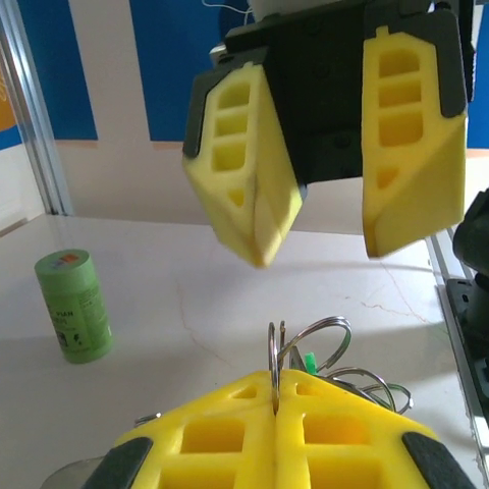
1. The green cylinder: how far in front of the fingers, along the direction the hand points?
1. 1.39 meters
2. 0.43 meters
3. 0.78 meters
4. 0.24 meters
4.
2. Does the green cylinder lie on the left-hand or right-hand side of the gripper?
1. left
2. right
1.
